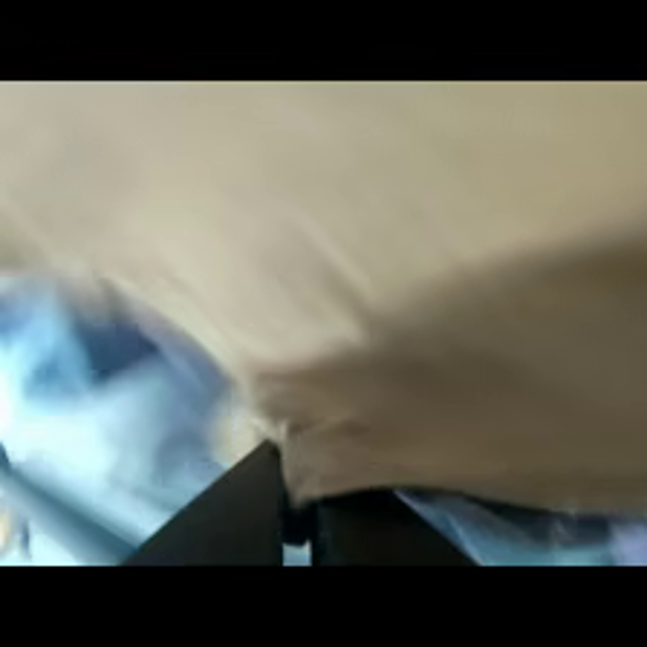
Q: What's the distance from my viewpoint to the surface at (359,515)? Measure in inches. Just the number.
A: 4.5
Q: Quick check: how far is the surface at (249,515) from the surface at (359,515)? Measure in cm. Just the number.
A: 1.9
